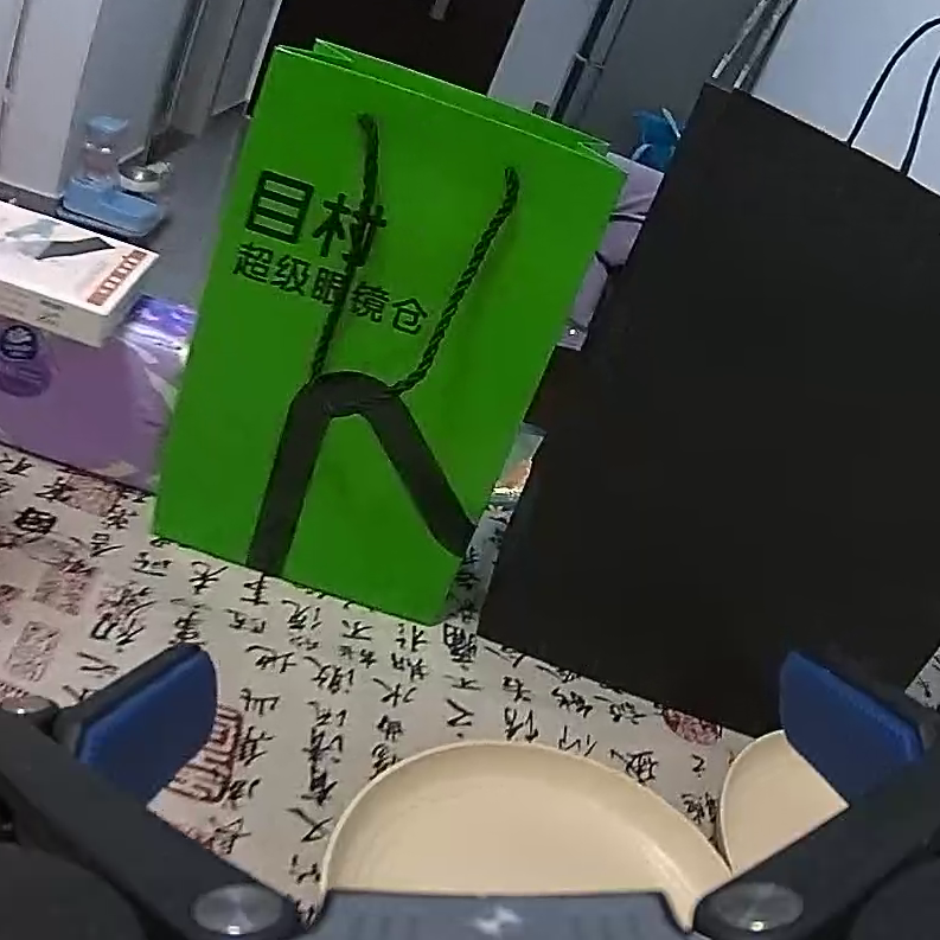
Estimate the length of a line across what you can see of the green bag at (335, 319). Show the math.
Real size ≈ 17.6 cm
Opposite edges: (209, 277), (536, 388)
Size in the image = √((536 − 209)² + (388 − 277)²) = 345 px
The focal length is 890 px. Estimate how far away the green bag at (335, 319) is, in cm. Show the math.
Distance from the camera = focal length × real size ÷ size in the image = 890 × 17.6 ÷ 345 = 45.4 cm
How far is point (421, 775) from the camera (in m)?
0.397
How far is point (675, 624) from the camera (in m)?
0.504
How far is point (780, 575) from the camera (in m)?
0.483
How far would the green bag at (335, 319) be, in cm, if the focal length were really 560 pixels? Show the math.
Distance from the camera = focal length × real size ÷ size in the image = 560 × 17.6 ÷ 345 = 28.6 cm
